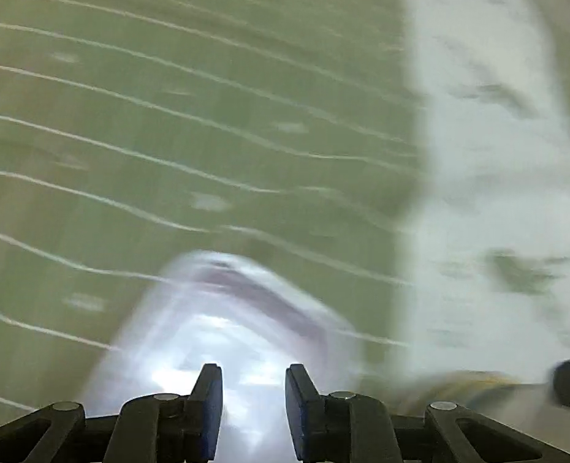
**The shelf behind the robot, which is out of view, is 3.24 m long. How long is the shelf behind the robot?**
The shelf behind the robot is 3.24 m long.

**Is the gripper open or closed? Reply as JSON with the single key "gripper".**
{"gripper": "open"}

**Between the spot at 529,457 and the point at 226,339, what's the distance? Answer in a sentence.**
They're about 233mm apart.

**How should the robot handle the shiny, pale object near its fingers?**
Grip it gently, without squeezing hard

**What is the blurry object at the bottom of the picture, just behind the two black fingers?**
A shiny, whitish, see-through object

